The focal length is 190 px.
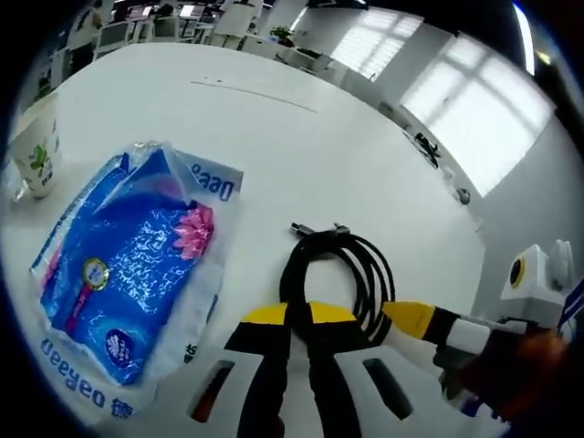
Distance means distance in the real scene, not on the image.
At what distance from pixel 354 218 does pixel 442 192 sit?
2.456 feet

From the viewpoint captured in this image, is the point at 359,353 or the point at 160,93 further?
the point at 160,93

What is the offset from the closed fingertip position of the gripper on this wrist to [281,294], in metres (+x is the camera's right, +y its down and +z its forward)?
(-0.010, 0.005, 0.008)

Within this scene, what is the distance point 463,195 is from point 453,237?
103.6 centimetres

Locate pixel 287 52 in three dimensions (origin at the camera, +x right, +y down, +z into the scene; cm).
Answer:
(-17.8, -273.1, 232.3)

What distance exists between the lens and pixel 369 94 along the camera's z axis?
1.472 m

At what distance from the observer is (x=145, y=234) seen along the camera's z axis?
9.3 cm

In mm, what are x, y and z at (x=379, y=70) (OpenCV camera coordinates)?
(1388, -2537, 2401)

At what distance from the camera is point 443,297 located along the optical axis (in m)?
0.240

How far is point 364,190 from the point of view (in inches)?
11.31

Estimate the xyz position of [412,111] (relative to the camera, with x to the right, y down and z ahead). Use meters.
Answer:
(1.604, -1.489, 2.067)

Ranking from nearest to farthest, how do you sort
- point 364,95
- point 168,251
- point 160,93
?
1. point 168,251
2. point 160,93
3. point 364,95

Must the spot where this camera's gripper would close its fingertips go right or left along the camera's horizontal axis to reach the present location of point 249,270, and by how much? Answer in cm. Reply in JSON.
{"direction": "left", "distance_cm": 3.4}

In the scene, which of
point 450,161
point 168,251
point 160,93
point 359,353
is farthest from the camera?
point 450,161

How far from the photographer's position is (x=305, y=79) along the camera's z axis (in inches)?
24.76

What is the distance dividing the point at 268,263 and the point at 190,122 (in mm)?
198

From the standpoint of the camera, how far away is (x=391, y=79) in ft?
7.290

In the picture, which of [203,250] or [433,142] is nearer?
[203,250]

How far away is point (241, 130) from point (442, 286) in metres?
0.407

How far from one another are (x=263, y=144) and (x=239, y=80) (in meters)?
0.258

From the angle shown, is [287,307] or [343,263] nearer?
[287,307]

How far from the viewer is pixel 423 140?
50.59 inches

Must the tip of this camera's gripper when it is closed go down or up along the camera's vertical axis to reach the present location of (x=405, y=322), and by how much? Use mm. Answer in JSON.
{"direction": "down", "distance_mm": 29}

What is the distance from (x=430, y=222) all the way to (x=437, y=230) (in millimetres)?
35

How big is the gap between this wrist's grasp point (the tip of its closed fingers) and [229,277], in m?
0.047

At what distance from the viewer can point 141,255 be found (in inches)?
3.43

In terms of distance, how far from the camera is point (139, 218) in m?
0.091
